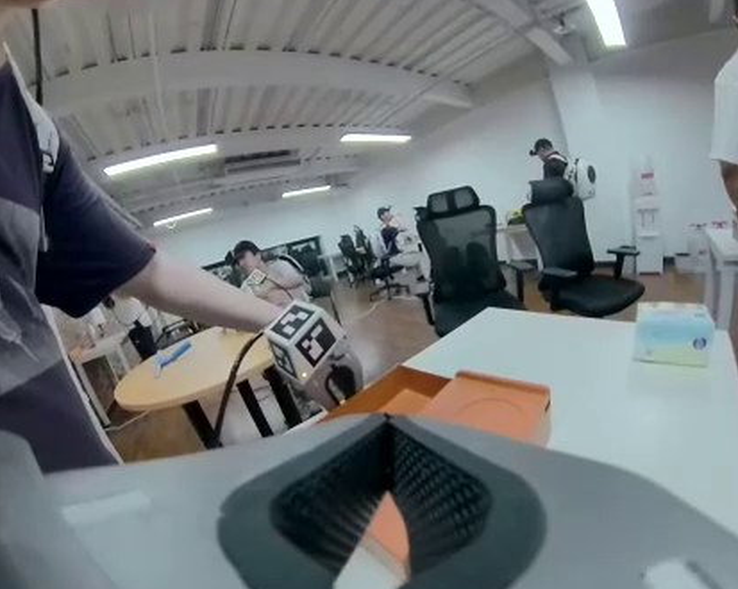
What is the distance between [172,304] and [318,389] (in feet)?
0.814

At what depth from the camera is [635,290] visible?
3.270 ft

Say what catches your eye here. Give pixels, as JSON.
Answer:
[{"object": "box", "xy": [478, 402]}]

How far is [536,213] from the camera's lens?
51.66 inches

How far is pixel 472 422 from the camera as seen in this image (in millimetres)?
289

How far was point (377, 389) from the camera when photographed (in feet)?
1.480

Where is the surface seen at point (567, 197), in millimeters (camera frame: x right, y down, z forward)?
(1149, -572, 1277)

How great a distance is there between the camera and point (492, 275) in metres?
1.388

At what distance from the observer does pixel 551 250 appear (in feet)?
4.306

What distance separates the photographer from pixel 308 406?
5.256 ft

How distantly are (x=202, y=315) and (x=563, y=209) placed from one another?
5.691 feet

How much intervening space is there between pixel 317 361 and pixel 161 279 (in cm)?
25.2

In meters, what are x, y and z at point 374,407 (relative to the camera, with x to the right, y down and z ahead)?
(0.007, 0.198, 0.451)

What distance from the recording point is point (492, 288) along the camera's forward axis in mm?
1395
